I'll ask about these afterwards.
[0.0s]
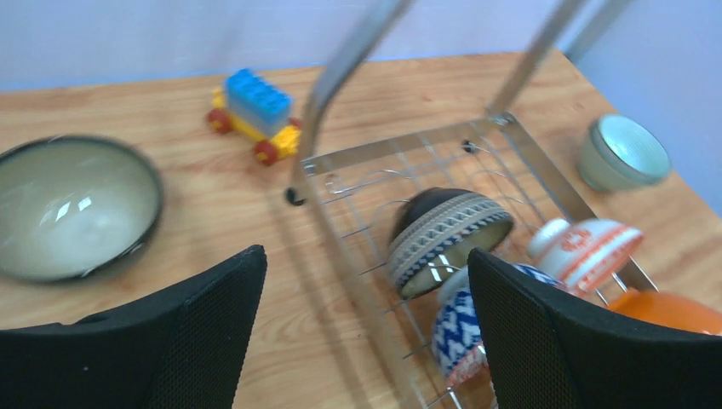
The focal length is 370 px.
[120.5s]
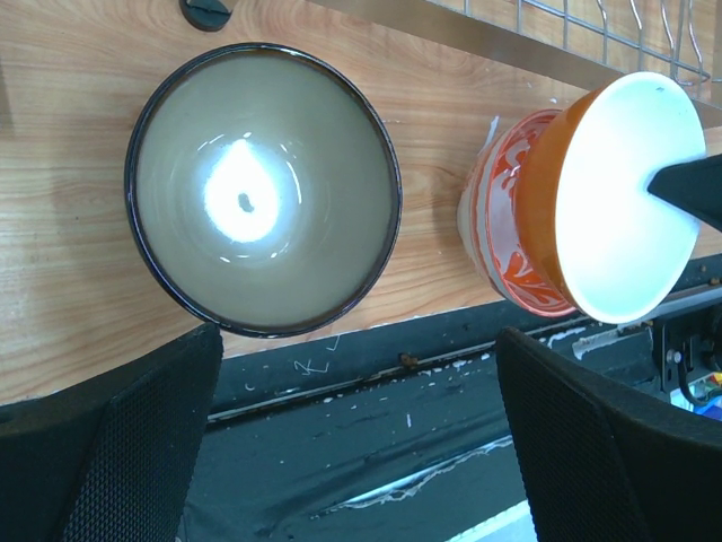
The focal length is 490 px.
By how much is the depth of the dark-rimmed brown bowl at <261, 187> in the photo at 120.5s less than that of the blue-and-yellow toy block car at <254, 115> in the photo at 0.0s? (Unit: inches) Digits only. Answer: 5.6
